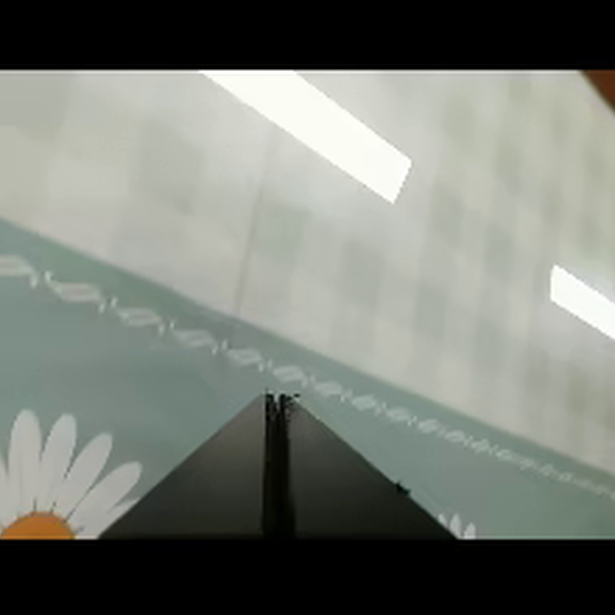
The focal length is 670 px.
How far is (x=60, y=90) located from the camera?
0.308 meters

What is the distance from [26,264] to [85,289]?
0.029 m

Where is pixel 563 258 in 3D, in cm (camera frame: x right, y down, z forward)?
(23.7, -4.5, 63.2)

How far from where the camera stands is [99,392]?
310mm

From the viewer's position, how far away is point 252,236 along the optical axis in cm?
38.2

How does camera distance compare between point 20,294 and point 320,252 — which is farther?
point 320,252

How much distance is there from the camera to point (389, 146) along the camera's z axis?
1.555 feet

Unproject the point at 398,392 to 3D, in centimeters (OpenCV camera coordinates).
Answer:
(6.2, 5.8, 45.8)

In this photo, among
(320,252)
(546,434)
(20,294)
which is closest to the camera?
(20,294)

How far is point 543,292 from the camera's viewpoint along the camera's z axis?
23.69 inches

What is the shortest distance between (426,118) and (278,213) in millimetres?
175

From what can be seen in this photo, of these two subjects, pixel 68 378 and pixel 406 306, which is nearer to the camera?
pixel 68 378

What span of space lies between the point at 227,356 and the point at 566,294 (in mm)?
390

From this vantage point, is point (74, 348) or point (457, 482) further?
point (457, 482)

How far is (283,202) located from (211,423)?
5.40 inches

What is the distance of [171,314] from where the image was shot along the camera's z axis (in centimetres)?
34.1

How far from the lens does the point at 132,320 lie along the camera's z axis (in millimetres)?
326

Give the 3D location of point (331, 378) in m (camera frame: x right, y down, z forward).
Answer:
(0.015, 0.044, 0.415)

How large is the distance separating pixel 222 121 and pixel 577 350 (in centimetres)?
42.2

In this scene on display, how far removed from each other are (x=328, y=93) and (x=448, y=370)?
0.215 meters

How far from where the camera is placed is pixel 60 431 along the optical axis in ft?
0.971

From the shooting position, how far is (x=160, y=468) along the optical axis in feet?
1.079

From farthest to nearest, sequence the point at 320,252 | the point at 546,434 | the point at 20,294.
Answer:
the point at 546,434 > the point at 320,252 > the point at 20,294
